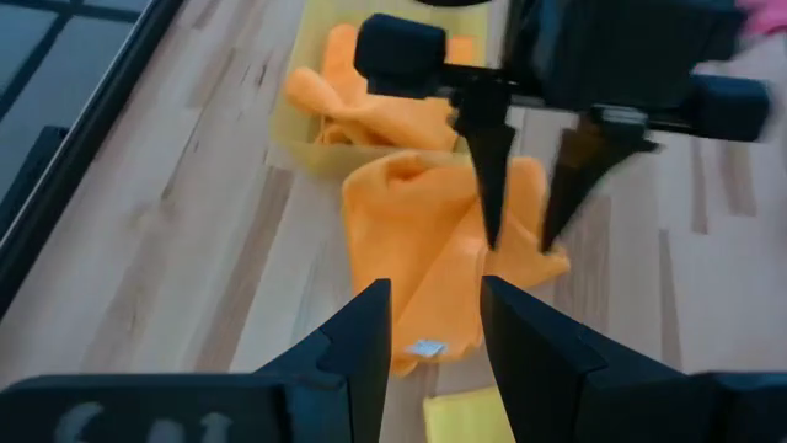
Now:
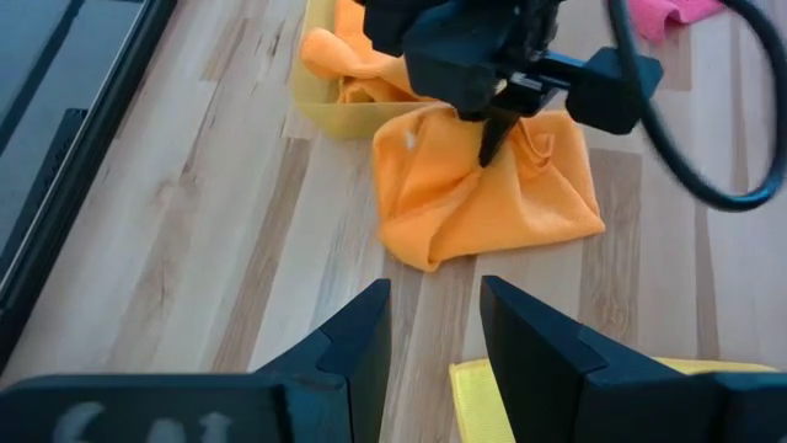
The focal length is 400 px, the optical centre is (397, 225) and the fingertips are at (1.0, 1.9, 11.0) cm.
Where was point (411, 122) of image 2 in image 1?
[384, 166]
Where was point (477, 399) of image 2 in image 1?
[450, 432]
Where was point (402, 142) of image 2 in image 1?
[373, 187]
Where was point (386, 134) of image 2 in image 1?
[357, 179]
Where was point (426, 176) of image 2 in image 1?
[397, 219]
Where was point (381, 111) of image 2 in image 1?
[357, 153]
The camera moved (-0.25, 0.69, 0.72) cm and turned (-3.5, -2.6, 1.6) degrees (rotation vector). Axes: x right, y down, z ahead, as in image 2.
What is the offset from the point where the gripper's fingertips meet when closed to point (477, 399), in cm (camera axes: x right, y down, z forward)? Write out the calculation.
Match in image 1: (450, 432)
Lens distortion: small
Without the rotation = (450, 432) rotated by (3.5, 2.6, -1.6) degrees = (472, 402)
Parallax in x = 472 - 477 = -5 px, too small to triangulate
Depth by eye: about 30.4 cm
Right of the camera = (x - centre x) * depth / focal length = (477 - 397) * 30.4 / 400 = 6.1 cm
Down from the camera = (y - centre y) * depth / focal length = (399 - 225) * 30.4 / 400 = 13.2 cm
From the fingertips = (right, down, depth) - fingertips = (6.1, 13.2, 30.4) - (1.0, 1.9, 11.0) = (5.1, 11.3, 19.4) cm
If I closed now, would that point be between the fingertips? no
